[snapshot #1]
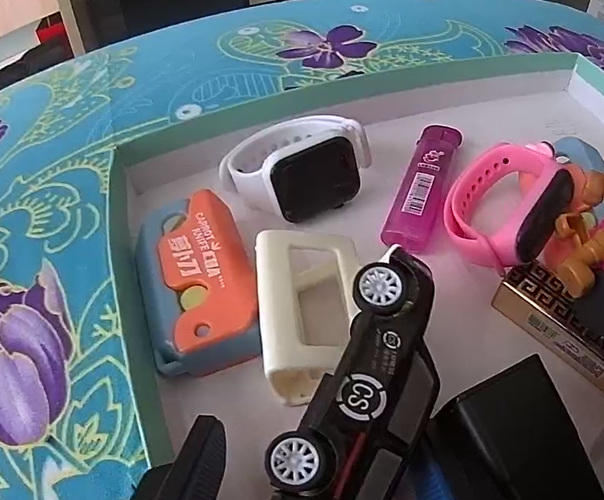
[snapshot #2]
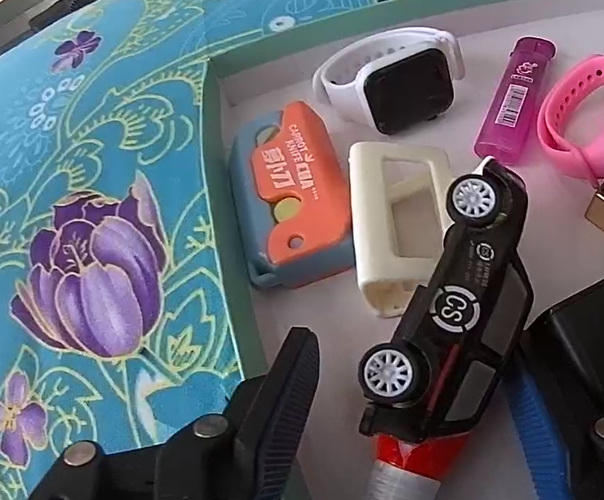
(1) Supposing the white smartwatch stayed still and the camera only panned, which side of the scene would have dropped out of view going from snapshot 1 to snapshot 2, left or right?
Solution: right
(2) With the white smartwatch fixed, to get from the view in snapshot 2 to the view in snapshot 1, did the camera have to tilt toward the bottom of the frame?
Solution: no
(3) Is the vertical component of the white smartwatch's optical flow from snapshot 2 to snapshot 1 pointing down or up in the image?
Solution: down
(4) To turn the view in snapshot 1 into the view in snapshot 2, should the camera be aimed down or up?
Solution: down
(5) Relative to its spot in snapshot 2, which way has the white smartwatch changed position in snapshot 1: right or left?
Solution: left
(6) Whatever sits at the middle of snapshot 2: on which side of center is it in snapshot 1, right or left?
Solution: left
